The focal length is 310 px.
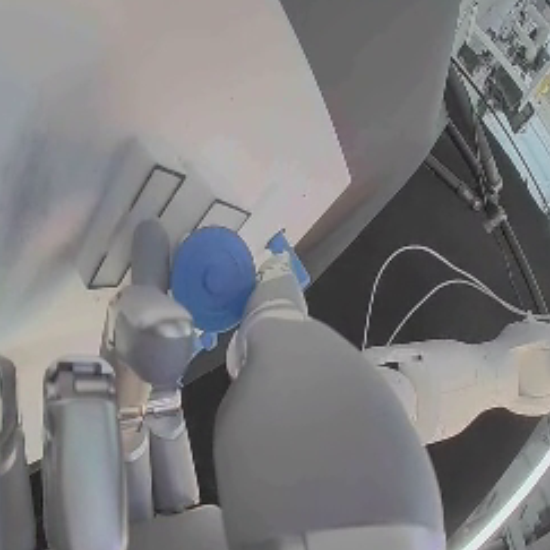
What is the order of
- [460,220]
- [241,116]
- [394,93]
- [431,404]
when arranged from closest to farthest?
[241,116] → [394,93] → [431,404] → [460,220]

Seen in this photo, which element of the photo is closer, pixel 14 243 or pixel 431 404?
pixel 14 243

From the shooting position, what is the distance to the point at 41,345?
0.133 meters

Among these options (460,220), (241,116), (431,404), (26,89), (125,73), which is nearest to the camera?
(26,89)

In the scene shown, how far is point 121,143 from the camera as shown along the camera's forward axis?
0.322ft

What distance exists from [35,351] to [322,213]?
0.998ft

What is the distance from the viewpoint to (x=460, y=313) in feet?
2.117

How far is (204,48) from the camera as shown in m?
0.099

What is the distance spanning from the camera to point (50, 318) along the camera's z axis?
0.414ft

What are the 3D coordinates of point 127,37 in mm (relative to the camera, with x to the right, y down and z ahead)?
(-39, -58, 75)

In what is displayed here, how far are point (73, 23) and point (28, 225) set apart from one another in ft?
0.196

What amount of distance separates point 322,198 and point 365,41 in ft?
0.475

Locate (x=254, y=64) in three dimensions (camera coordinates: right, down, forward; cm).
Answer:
(-0.6, -7.3, 12.3)

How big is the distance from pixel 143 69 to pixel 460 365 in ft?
1.513

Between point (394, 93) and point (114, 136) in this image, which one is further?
point (394, 93)

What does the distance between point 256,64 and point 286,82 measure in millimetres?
28

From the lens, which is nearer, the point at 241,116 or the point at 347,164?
the point at 241,116

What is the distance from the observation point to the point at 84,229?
0.361ft

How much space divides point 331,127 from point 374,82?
0.049 meters

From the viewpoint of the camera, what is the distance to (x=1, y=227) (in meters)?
0.076

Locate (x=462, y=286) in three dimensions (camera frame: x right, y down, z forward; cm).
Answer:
(43.0, 0.7, 64.7)

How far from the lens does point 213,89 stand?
0.115m

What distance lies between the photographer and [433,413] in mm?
378
